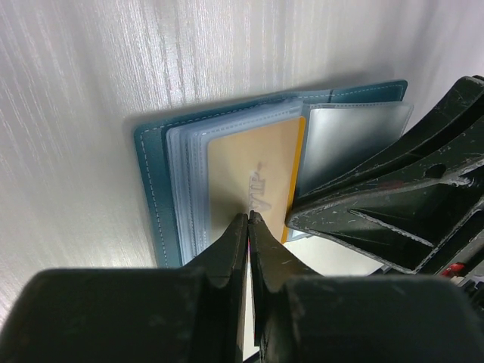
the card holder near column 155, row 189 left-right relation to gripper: left
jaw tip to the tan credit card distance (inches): 1.1
